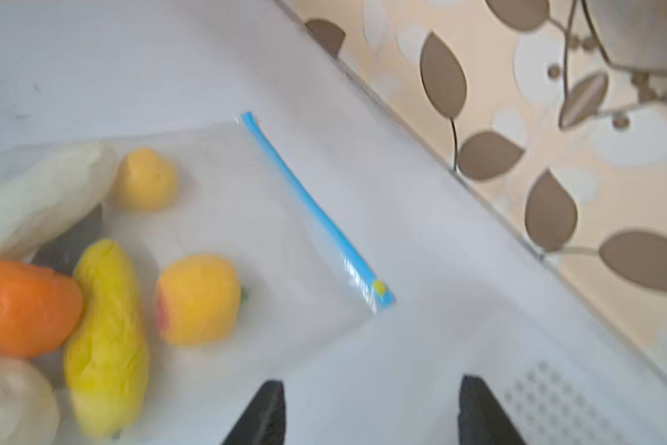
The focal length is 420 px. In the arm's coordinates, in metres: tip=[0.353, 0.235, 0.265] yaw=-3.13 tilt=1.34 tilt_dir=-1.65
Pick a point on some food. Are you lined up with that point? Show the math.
Food: pixel (21, 303)
Spot straight below the gripper: below the picture
Error right in the picture ≈ -0.142 m
Error up in the picture ≈ 0.094 m
Picture right, in the arm's axes = (cos(yaw), sin(yaw)) = (cos(-3.13), sin(-3.13)) = (-1.000, -0.012)
Picture up, in the arm's axes = (-sin(yaw), cos(yaw)) = (0.012, -1.000)
Move = error right × picture right + error up × picture up = -0.142 × (-1.000, -0.012) + 0.094 × (0.012, -1.000) = (0.143, -0.092) m
New position = tip + move = (0.353, 0.235) + (0.143, -0.092) = (0.496, 0.143) m
Length of the move = √(0.143² + (-0.092)²) = 0.170 m
Lined up (within 0.02 m)? 0.170 ≥ 0.02, so no
